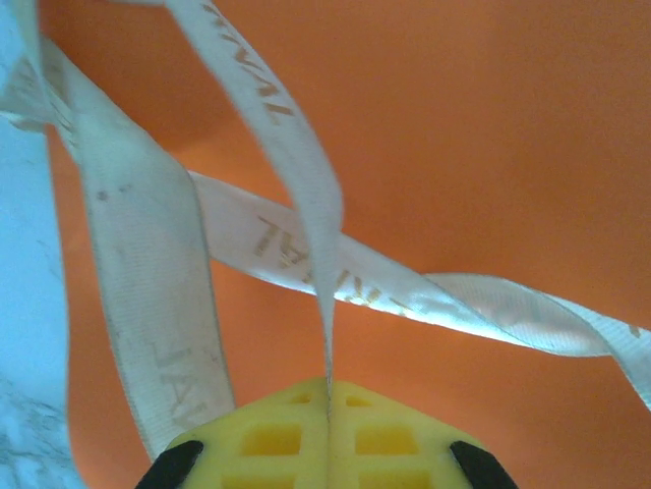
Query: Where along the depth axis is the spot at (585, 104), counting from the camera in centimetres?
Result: around 10.4 cm
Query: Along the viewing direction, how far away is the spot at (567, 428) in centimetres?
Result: around 11.0 cm
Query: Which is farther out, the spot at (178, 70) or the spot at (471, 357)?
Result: the spot at (178, 70)
